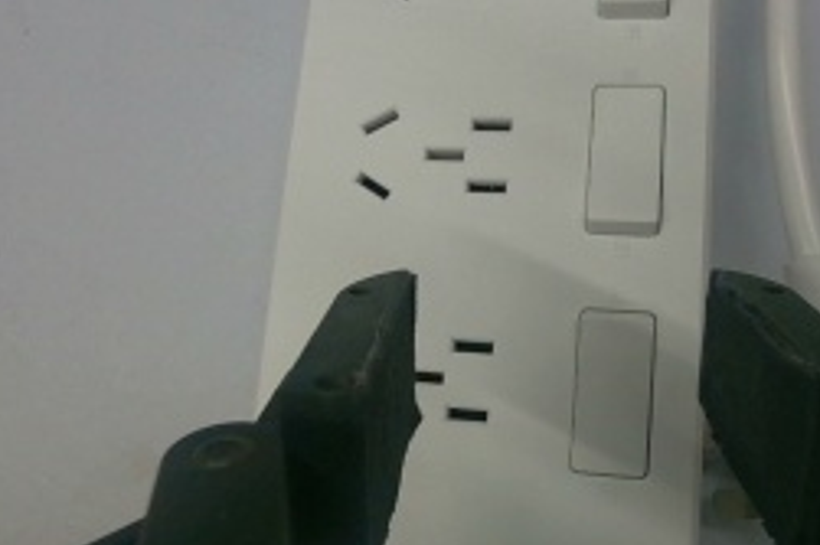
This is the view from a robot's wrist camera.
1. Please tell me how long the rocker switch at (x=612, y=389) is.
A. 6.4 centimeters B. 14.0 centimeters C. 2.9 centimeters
C
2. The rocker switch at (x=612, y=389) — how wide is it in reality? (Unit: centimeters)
1.4 centimeters
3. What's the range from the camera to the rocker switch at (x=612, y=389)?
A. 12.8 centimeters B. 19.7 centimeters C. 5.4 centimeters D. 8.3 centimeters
A
